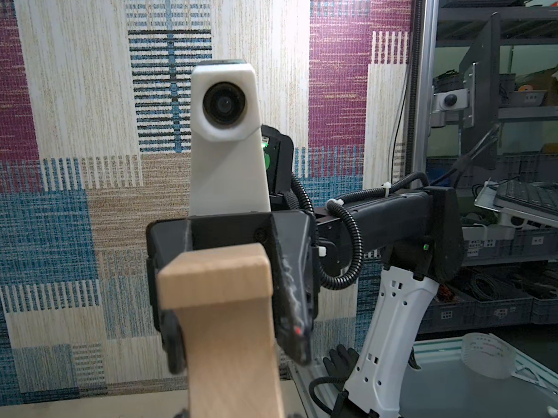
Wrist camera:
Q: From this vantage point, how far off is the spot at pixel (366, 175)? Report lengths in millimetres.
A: About 733 millimetres from the camera.
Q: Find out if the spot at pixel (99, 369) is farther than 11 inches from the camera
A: Yep
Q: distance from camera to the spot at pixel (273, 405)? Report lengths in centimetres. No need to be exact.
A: I'd say 8 centimetres.
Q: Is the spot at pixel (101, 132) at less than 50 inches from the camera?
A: Yep
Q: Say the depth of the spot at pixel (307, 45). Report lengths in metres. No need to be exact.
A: 0.65 metres, roughly.
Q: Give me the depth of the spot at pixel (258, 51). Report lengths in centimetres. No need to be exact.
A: 63 centimetres.
